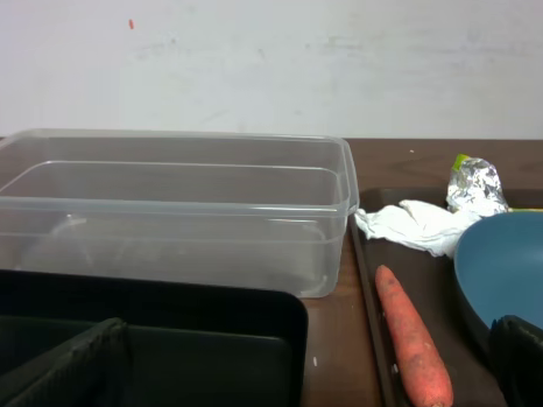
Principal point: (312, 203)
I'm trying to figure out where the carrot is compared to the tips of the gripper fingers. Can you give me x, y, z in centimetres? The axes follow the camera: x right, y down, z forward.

7.0, 7.4, 13.8

